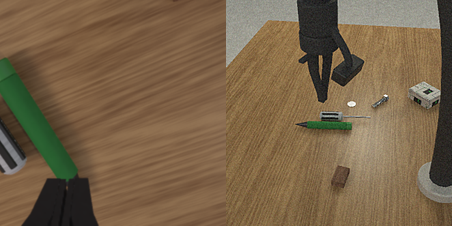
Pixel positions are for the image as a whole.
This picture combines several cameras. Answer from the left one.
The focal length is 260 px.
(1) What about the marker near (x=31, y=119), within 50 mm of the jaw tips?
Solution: no
